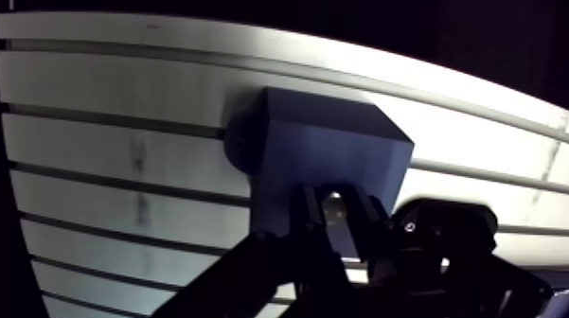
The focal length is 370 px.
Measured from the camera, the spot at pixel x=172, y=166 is 9.8 in away.
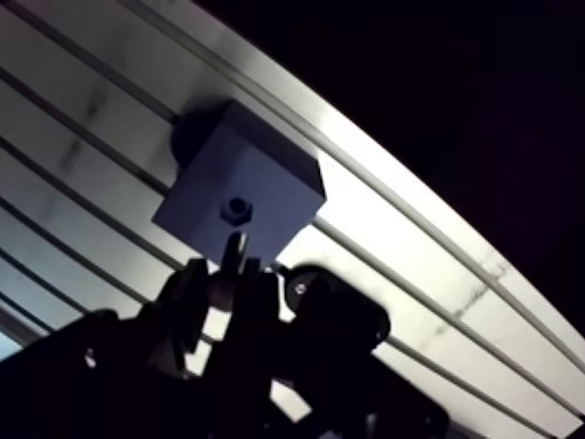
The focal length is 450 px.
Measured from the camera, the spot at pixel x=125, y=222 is 13.2 in away.
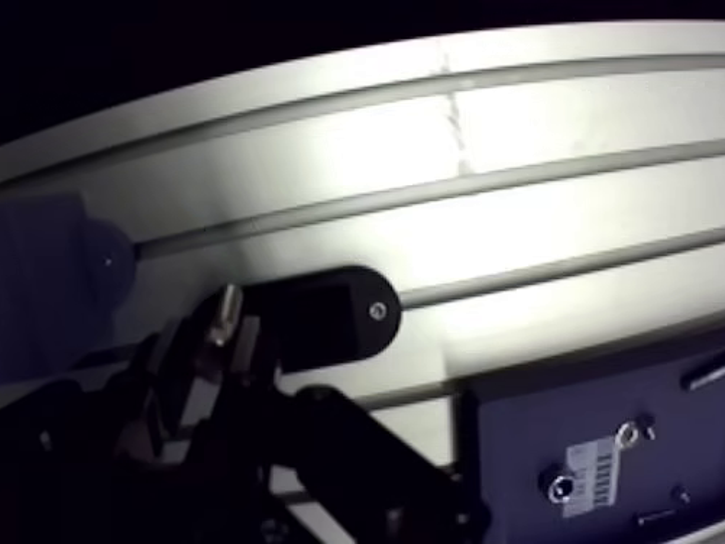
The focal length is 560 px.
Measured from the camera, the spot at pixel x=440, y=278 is 10.6 in away.
